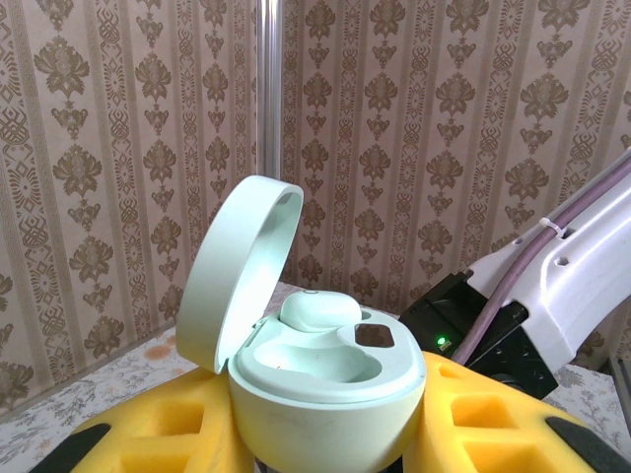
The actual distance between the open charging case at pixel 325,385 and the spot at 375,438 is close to 0.5 inches.
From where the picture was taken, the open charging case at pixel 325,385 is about 2.5 inches away.
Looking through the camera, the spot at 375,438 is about 2.5 inches away.
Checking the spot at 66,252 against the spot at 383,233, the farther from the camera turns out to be the spot at 383,233.
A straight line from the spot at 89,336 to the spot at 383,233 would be 22.4 inches long.
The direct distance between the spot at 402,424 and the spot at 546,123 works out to 27.7 inches.
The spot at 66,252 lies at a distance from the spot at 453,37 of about 28.1 inches.
